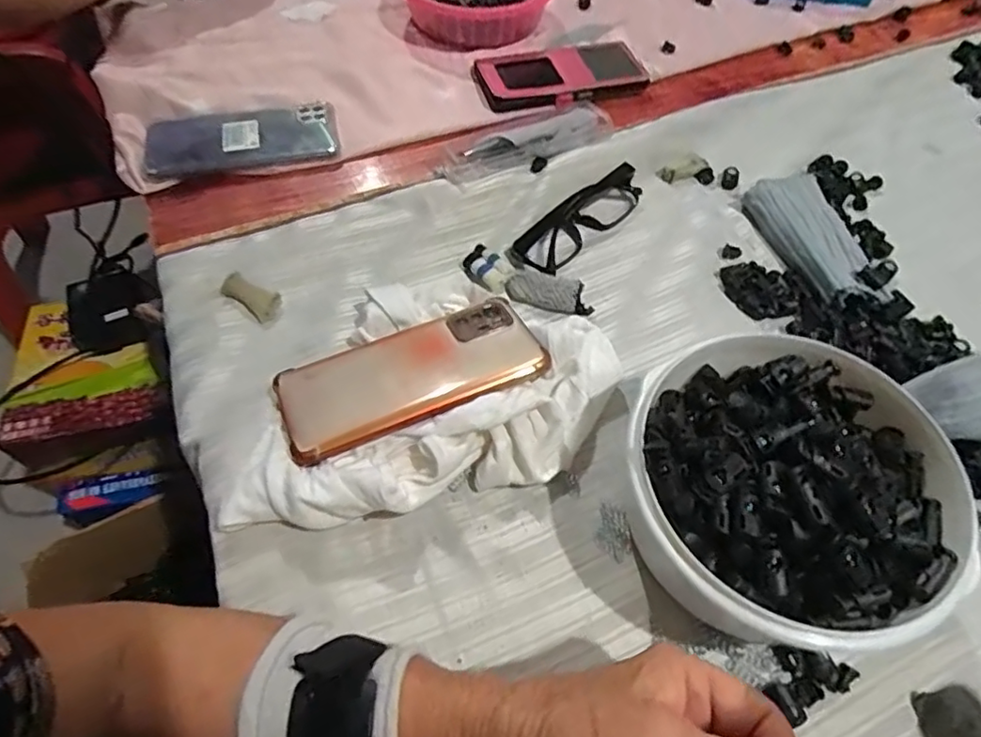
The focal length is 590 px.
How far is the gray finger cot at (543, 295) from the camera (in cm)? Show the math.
Edge pixels: (505, 290), (593, 309)
Physical size across the view ≈ 6.6 cm
Apparent size = sqrt((593 - 505)^2 + (309 - 290)^2) = 90 px
Distance from the camera = focal length * physical size / apparent size = 590 * 6.6 / 90 = 43.3 cm
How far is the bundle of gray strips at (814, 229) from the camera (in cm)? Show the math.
Edge pixels: (773, 178), (850, 292)
Physical size across the view ≈ 10.6 cm
Apparent size = sqrt((850 - 773)^2 + (292 - 178)^2) = 138 px
Distance from the camera = focal length * physical size / apparent size = 590 * 10.6 / 138 = 45.3 cm
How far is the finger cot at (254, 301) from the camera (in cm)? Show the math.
Edge pixels: (222, 283), (278, 312)
Physical size across the view ≈ 4.6 cm
Apparent size = sqrt((278 - 222)^2 + (312 - 283)^2) = 63 px
Distance from the camera = focal length * physical size / apparent size = 590 * 4.6 / 63 = 43.1 cm
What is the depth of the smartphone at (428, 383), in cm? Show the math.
Edge pixels: (283, 425), (536, 337)
Physical size across the view ≈ 16.6 cm
Apparent size = sqrt((536 - 283)^2 + (425 - 337)^2) = 268 px
Distance from the camera = focal length * physical size / apparent size = 590 * 16.6 / 268 = 36.5 cm
